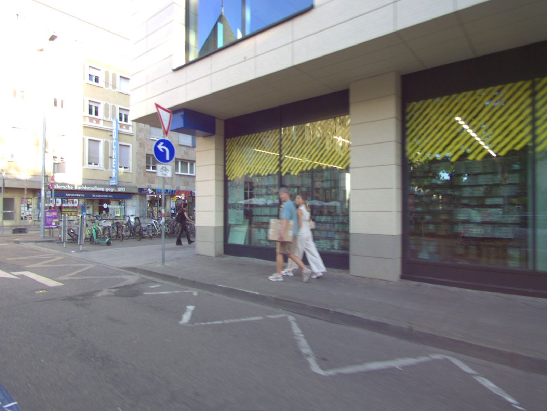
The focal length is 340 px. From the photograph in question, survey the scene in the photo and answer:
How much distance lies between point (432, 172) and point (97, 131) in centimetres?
3050

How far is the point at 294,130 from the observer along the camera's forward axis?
325 inches

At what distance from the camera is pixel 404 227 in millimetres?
6628

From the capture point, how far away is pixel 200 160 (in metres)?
9.74

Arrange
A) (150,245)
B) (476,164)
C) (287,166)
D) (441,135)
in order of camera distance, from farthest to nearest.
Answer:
(476,164)
(150,245)
(287,166)
(441,135)

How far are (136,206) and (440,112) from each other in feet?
102

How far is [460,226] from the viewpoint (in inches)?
474

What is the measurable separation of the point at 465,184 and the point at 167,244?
10.7 m

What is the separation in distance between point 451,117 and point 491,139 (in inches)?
28.5

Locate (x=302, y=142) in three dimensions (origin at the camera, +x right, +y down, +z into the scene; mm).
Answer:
(673, -1445, 8125)

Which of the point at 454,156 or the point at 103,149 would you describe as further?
the point at 103,149

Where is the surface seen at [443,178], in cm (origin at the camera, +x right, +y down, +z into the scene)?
(303, -47, 628)

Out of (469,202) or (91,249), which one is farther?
(91,249)

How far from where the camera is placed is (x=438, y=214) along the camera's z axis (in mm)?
6316

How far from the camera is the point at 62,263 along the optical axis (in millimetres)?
8877

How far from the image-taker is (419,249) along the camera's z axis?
6479 millimetres

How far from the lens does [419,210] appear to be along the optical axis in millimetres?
6479

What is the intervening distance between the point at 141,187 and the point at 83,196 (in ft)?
18.9

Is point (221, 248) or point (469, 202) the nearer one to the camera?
point (469, 202)

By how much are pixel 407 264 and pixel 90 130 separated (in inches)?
1195

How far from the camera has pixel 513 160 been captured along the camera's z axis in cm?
1550

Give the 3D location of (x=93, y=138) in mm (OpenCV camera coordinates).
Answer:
(-16035, -5747, 29469)

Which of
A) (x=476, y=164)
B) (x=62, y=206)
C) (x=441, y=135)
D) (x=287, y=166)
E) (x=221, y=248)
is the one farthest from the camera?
(x=62, y=206)
